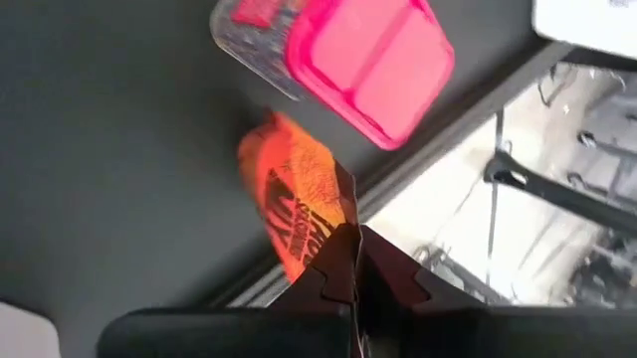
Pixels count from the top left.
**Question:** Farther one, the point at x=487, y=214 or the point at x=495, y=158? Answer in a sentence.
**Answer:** The point at x=487, y=214 is further.

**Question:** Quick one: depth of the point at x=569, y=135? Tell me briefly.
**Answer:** Looks like 281.0 cm.

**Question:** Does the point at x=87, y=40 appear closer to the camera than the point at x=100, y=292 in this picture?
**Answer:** yep

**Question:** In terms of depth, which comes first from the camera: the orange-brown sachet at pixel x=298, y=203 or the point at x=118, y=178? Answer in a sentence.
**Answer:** I'd say the orange-brown sachet at pixel x=298, y=203.

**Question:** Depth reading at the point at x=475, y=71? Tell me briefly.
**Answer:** 27.2 cm from the camera.

